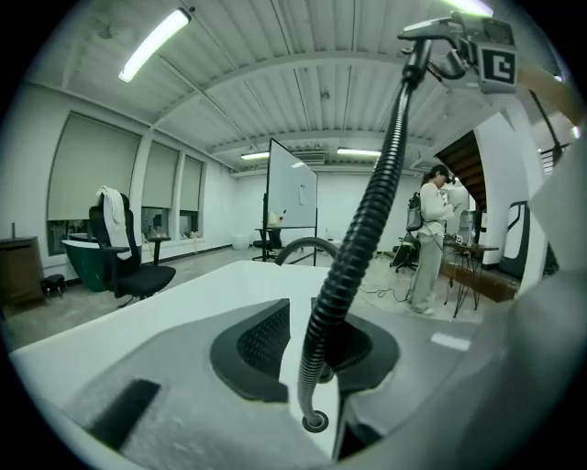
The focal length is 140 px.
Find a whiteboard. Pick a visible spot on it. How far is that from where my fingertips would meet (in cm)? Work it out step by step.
Where the fingertips would meet: at (306, 296), depth ~ 11.0 cm
Whiteboard: at (293, 188), depth ~ 161.0 cm
Forward = object depth - fingertip depth = 161.0 - 11.0 = 150.0 cm
Right of the fingertips ~ -4.5 cm
Down from the fingertips ~ -57.5 cm
Distance = sqrt(forward**2 + right**2 + down**2) = sqrt(150.0**2 + (-4.5)**2 + (-57.5)**2) = 160.7 cm
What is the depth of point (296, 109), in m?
1.996
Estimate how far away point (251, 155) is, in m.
3.189
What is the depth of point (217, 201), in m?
3.898
